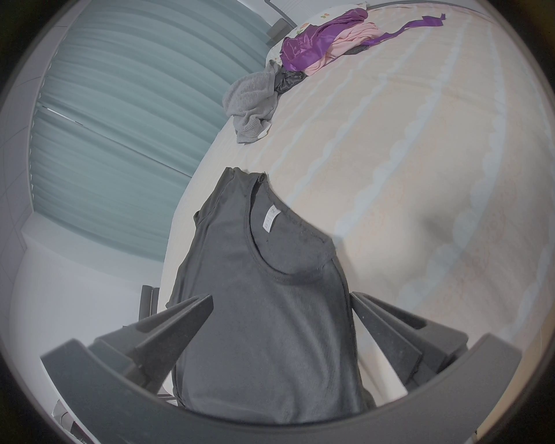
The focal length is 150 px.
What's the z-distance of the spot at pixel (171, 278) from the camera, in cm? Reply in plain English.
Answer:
From the viewpoint of this photo, the spot at pixel (171, 278) is 54.0 centimeters away.
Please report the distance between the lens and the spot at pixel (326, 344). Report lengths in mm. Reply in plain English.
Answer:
The spot at pixel (326, 344) has a depth from the camera of 93 millimeters.
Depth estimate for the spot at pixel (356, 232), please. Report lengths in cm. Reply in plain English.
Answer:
The estimated depth of the spot at pixel (356, 232) from the camera is 11.1 centimeters.
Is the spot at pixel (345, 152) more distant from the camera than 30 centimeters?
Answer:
no
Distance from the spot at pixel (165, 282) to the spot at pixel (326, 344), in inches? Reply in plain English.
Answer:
The real-world distance between the spot at pixel (326, 344) and the spot at pixel (165, 282) is approximately 35.0 inches.
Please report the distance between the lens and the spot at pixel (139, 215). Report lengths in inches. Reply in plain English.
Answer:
From where the picture was taken, the spot at pixel (139, 215) is about 57.2 inches away.
